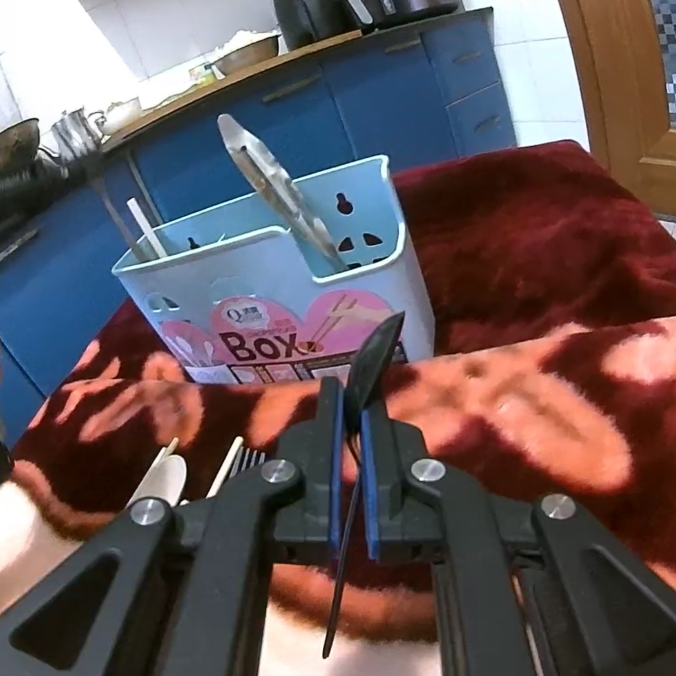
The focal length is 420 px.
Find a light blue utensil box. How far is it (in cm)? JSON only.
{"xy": [243, 302], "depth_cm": 23.7}
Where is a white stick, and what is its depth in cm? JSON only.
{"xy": [136, 211], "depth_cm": 29.0}
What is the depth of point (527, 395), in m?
0.189
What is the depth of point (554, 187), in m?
0.343
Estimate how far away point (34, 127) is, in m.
0.692
